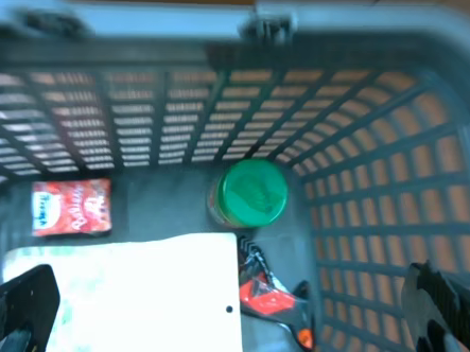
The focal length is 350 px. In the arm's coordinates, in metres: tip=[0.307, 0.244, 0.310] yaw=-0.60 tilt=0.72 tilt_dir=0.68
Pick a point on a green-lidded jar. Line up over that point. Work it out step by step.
Green-lidded jar: pixel (248, 192)
Where the gripper would land: (163, 251)
Offset right in the picture: about 0.073 m
Offset up in the picture: about 0.057 m
Picture right, in the arm's axes = (cos(yaw), sin(yaw)) = (cos(-0.60), sin(-0.60)) = (0.825, -0.565)
Picture up, in the arm's axes = (-sin(yaw), cos(yaw)) = (0.565, 0.825)
Move = offset right * picture right + offset up * picture up = 0.073 * (0.825, -0.565) + 0.057 * (0.565, 0.825) = (0.092, 0.006) m
New position = tip + move = (0.307, 0.244) + (0.092, 0.006) = (0.399, 0.250) m
Distance to move = sqrt(0.092^2 + 0.006^2) = 0.092 m
Lined up before the move (within 0.02 m)? 0.092 >= 0.02, so no
